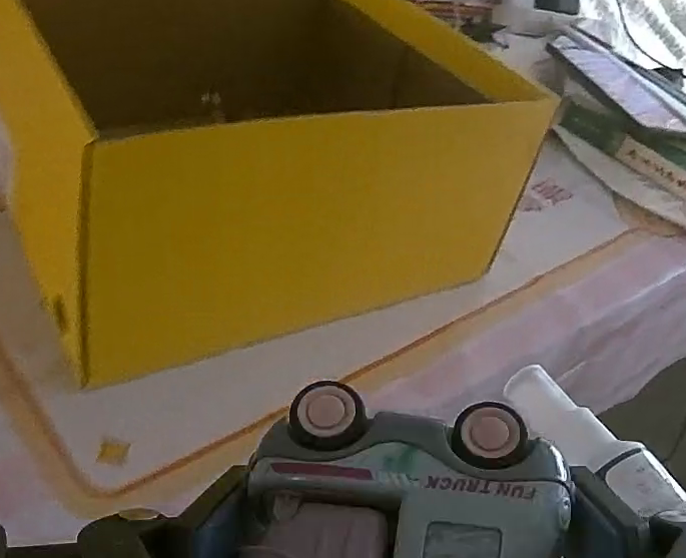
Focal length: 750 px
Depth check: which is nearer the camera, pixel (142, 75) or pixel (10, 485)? Pixel (10, 485)
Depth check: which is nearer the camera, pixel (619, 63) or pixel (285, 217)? Pixel (285, 217)
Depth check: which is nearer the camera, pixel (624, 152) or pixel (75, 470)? Pixel (75, 470)
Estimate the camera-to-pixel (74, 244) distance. 26.2 centimeters
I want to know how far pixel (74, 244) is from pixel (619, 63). 61.6 centimeters
